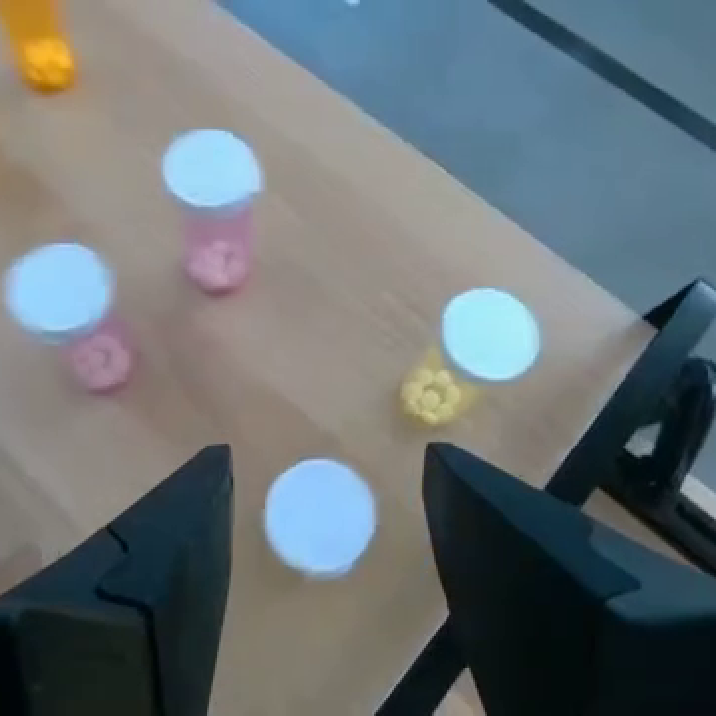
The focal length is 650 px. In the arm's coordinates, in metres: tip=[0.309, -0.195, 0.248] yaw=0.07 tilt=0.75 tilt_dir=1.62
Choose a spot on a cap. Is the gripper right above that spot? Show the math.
Cap: at (319, 504)
Where the gripper would land: (317, 514)
Gap right in the image ~ 0.000 m
Gap up in the image ~ 0.002 m
Image right, in the arm's axes = (cos(yaw), sin(yaw)) = (cos(0.07), sin(0.07)) = (0.998, 0.070)
Image up, in the arm's axes = (-sin(yaw), cos(yaw)) = (-0.070, 0.998)
Move = gap right * image right + gap up * image up = 0.000 * (0.998, 0.070) + 0.002 * (-0.070, 0.998) = (0.000, 0.002) m
Goal = tip + move = (0.309, -0.195) + (0.000, 0.002) = (0.309, -0.193) m
Distance to move = sqrt(0.000**2 + 0.002**2) = 0.002 m
Lined up (within 0.02 m)? 0.002 < 0.02, so yes
